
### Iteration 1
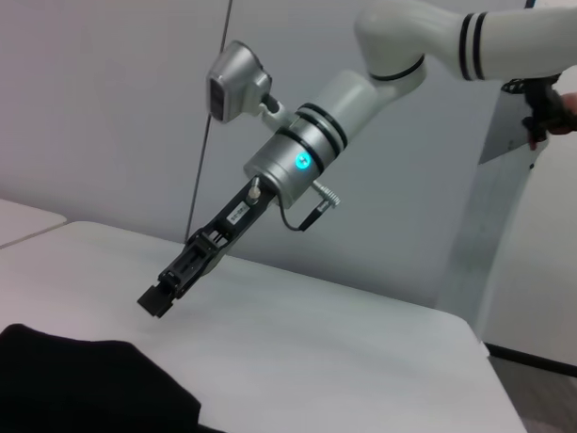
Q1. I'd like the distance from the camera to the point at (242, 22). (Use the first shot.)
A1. 78.4 cm.


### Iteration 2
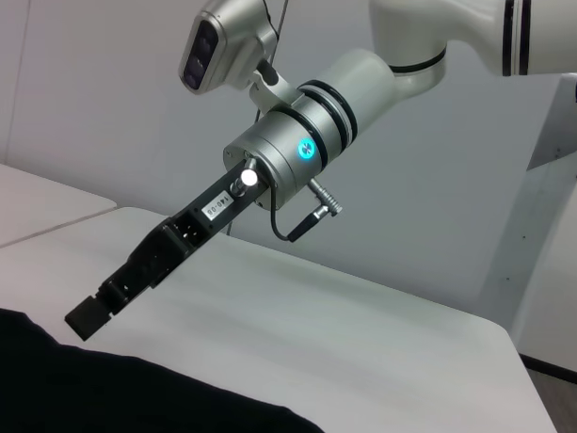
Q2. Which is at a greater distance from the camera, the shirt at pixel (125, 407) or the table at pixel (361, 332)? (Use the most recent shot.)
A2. The table.


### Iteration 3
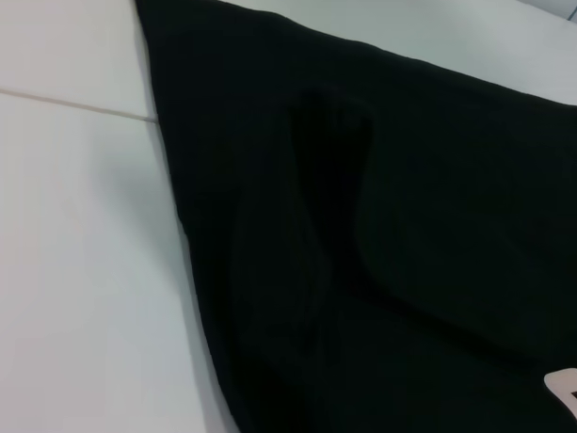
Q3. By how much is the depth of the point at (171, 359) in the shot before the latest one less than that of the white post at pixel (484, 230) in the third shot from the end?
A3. 150.5 cm.

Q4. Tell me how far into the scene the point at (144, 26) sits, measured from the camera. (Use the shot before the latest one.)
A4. 82.4 cm.

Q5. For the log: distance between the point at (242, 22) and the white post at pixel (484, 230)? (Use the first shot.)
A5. 143.4 cm.

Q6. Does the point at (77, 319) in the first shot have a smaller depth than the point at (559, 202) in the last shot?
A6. Nope.

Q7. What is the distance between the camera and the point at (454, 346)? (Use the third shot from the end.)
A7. 67.5 cm.

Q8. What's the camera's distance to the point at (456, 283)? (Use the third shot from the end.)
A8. 202.4 cm.

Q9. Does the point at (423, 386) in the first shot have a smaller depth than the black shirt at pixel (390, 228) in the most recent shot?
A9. Nope.

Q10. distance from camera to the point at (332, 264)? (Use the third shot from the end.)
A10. 83.6 cm.

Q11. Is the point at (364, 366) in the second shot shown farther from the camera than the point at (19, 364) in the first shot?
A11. Yep.

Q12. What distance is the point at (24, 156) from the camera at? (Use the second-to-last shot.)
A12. 89.1 cm.

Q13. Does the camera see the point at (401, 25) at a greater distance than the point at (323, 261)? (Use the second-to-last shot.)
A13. Nope.

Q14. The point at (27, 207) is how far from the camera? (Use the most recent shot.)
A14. 24.3 cm.

